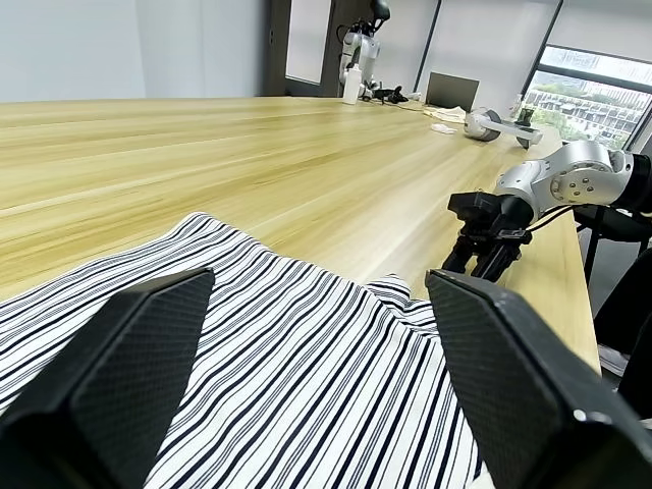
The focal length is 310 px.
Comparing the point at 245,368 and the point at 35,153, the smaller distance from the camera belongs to the point at 245,368.
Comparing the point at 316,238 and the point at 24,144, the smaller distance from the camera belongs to the point at 316,238.
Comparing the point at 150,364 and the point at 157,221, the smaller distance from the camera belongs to the point at 150,364.
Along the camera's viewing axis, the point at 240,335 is 251 mm out.
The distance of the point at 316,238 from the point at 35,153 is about 446 mm.
